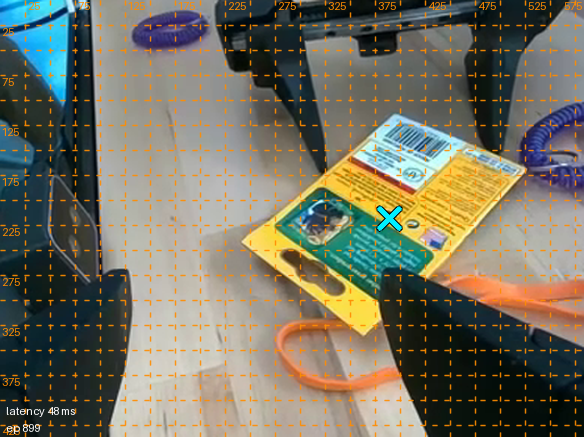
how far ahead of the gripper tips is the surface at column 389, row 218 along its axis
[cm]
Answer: 10.7 centimetres.
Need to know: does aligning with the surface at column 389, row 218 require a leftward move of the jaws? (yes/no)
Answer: No.
